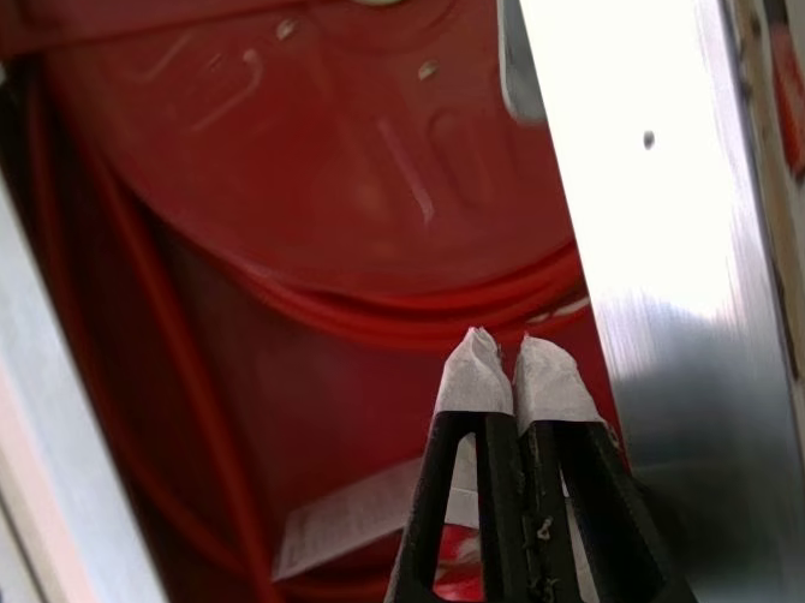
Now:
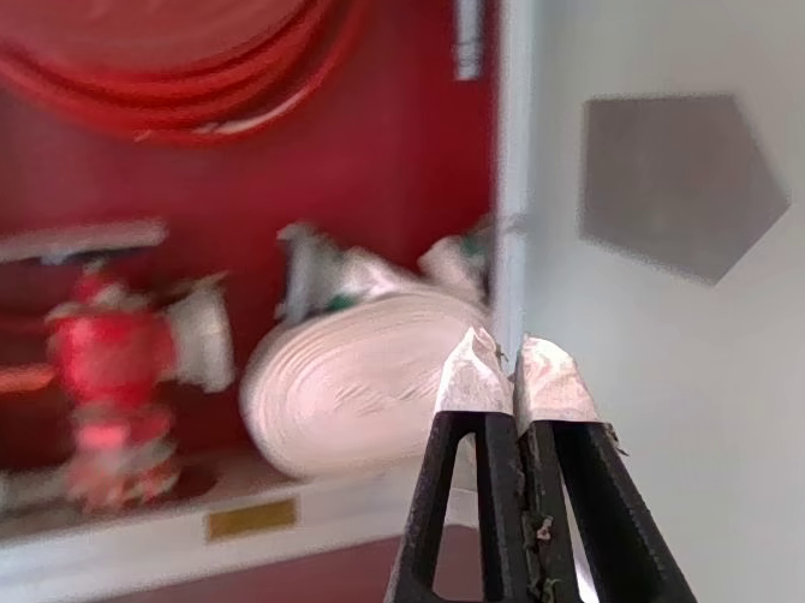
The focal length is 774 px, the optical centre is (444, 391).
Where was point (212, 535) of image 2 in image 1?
out of view
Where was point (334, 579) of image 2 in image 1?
out of view
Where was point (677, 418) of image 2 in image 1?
out of view
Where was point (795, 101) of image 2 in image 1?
out of view
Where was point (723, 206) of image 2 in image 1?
out of view
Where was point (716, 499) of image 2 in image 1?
out of view
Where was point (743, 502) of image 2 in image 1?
out of view
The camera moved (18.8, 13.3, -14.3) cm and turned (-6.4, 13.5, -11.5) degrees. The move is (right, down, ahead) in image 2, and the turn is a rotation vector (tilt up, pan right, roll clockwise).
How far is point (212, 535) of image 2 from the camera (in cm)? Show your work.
Same point in image 1: out of view, so can't triangulate
Depth ≈ 77.1 cm
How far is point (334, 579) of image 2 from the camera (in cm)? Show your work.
Same point in image 1: out of view, so can't triangulate
Depth ≈ 84.6 cm
